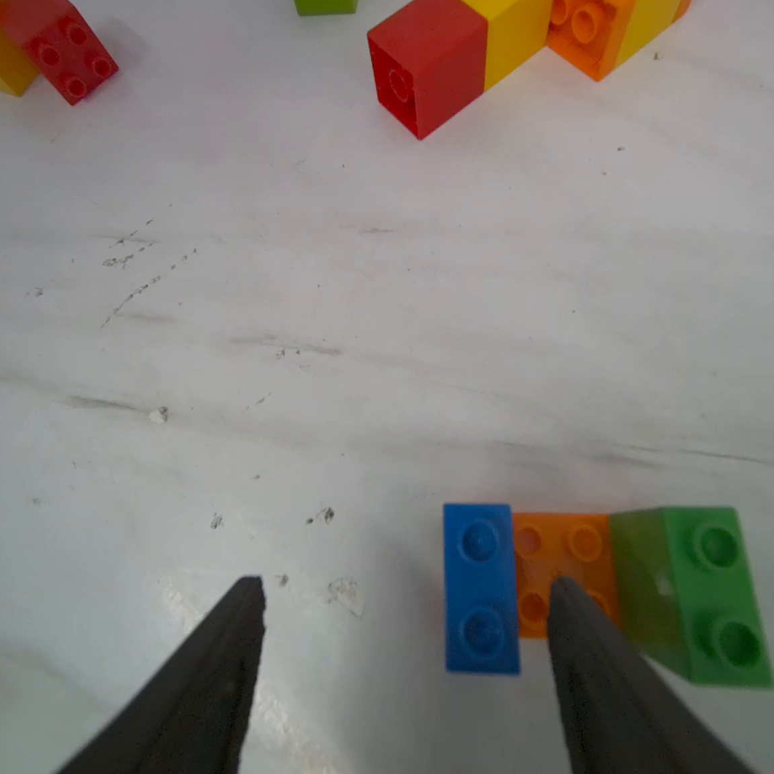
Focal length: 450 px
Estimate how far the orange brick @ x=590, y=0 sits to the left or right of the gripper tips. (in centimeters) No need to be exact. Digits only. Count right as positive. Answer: +8
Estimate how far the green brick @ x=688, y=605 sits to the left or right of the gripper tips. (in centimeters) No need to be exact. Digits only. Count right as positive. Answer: +6
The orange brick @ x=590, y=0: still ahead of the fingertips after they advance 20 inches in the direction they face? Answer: No
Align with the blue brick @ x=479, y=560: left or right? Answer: right
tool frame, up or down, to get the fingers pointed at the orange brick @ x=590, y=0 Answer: up
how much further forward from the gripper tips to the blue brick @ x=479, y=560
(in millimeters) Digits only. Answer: 7
